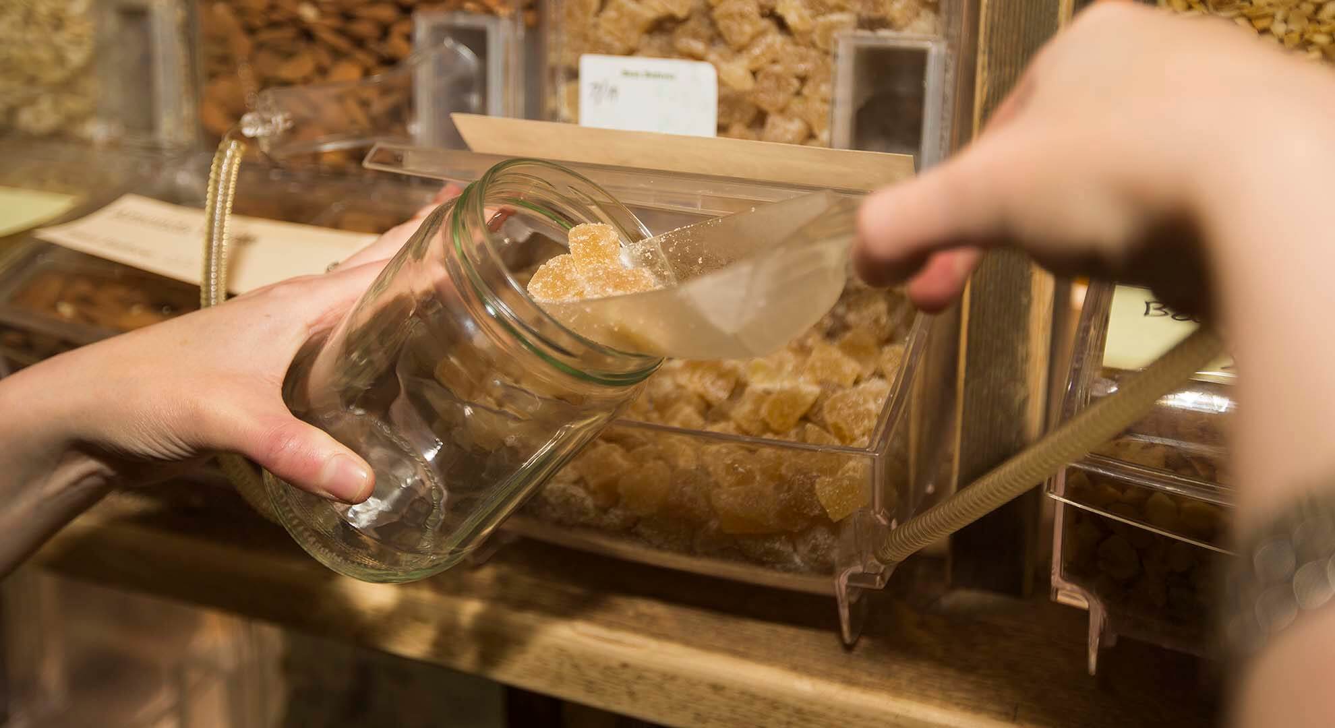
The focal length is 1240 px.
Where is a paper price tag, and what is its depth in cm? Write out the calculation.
Pixel: (186, 243)
Opposite edges: (39, 230), (365, 246)
Apparent size = √((365 - 39)² + (246 - 230)²) = 326 px
Real size ≈ 18.7 cm
Distance = focal length × real size / apparent size = 1240 × 18.7 / 326 = 71.1 cm
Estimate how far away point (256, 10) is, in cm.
81.2
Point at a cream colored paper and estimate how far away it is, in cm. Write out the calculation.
Pixel: (686, 154)
Opposite edges: (454, 122), (911, 174)
Apparent size = √((911 - 454)² + (174 - 122)²) = 460 px
Real size ≈ 19.9 cm
Distance = focal length × real size / apparent size = 1240 × 19.9 / 460 = 53.6 cm
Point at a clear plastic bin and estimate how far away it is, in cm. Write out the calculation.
Pixel: (744, 435)
Opposite edges: (379, 145), (888, 571)
Apparent size = √((888 - 379)² + (571 - 145)²) = 664 px
Real size ≈ 29.1 cm
Distance = focal length × real size / apparent size = 1240 × 29.1 / 664 = 54.3 cm
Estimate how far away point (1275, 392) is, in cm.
30.4
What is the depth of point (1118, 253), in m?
0.328
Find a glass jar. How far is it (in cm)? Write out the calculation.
Pixel: (457, 379)
Opposite edges: (344, 572), (573, 175)
Apparent size = √((573 - 344)² + (572 - 175)²) = 458 px
Real size ≈ 17.7 cm
Distance = focal length × real size / apparent size = 1240 × 17.7 / 458 = 47.9 cm
